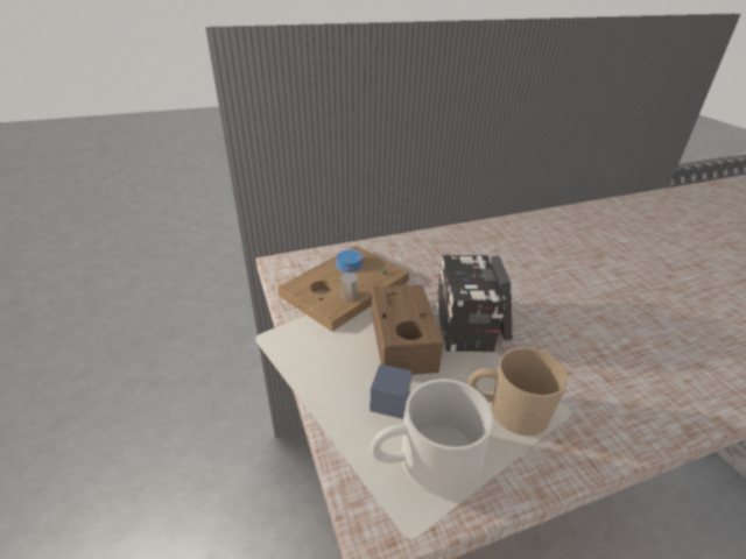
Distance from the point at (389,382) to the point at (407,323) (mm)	101 mm
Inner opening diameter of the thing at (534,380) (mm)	71 mm
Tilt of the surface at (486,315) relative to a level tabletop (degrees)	90°
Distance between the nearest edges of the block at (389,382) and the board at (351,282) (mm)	123 mm
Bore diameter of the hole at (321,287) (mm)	36 mm
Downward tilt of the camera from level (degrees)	35°
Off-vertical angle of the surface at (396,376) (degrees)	90°
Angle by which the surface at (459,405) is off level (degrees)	90°
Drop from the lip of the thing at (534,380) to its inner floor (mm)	70 mm
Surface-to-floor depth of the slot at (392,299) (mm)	3 mm
